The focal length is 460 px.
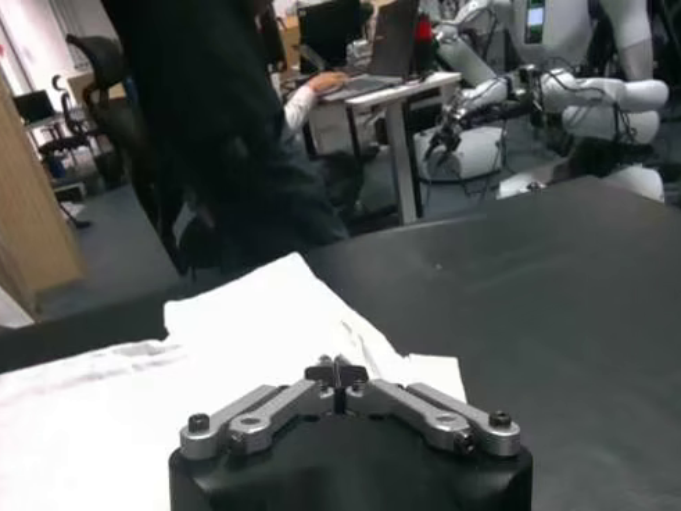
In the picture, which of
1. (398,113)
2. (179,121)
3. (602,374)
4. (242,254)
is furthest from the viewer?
(398,113)

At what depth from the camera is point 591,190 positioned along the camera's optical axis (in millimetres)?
533

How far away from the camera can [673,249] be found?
40.8 centimetres

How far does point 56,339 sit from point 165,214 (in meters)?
1.193

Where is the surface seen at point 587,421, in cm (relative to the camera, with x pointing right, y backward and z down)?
(14.5, -27.6, 9.8)

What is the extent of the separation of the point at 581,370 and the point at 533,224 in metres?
0.217

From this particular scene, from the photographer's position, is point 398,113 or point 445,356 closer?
point 445,356

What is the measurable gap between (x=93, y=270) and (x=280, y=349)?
2802 mm

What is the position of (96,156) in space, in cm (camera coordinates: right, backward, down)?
(-267.4, -481.9, -108.3)

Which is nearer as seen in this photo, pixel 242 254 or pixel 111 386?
pixel 111 386

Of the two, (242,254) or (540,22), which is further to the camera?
(540,22)

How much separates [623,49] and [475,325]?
1.422 m

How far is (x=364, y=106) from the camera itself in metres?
1.336

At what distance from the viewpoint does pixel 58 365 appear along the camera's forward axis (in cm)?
42.9

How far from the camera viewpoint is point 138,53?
87.5cm

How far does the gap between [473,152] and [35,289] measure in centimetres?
253.4

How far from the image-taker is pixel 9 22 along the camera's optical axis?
15.740ft

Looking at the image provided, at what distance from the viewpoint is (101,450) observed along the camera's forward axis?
0.325 meters

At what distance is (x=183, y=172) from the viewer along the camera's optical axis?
98.9 centimetres

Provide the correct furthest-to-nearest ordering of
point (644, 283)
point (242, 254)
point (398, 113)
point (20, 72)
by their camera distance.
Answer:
1. point (20, 72)
2. point (398, 113)
3. point (242, 254)
4. point (644, 283)

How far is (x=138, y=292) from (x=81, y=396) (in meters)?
2.142

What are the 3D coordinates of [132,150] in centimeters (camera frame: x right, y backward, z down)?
(-69.2, -147.2, -34.7)

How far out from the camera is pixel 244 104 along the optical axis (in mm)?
904
